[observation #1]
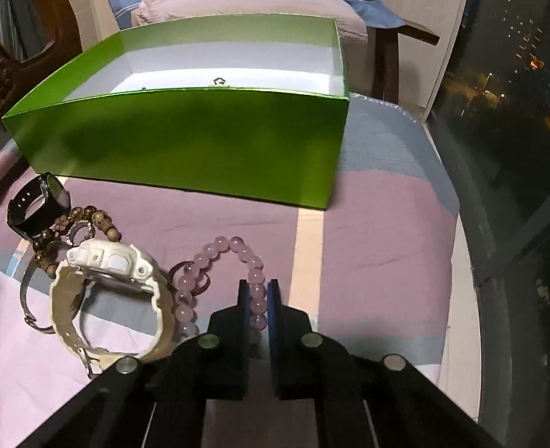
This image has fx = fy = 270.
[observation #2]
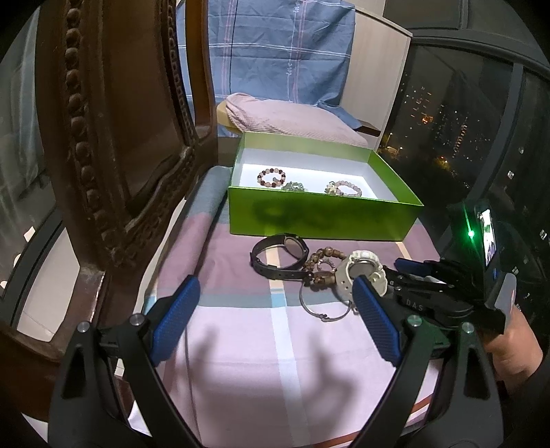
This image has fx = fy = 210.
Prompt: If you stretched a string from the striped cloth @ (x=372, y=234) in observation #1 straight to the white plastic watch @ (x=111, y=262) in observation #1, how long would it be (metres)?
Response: 0.135

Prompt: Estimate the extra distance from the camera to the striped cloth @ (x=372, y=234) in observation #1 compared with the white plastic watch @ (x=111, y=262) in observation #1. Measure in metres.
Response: 0.054

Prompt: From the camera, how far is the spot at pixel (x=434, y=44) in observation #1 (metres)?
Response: 0.566

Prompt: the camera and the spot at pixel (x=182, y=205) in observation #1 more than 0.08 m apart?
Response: Yes.

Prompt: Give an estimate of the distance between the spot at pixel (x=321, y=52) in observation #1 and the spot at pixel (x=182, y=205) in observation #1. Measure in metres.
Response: 0.221

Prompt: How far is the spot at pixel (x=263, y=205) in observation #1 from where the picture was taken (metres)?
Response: 0.161

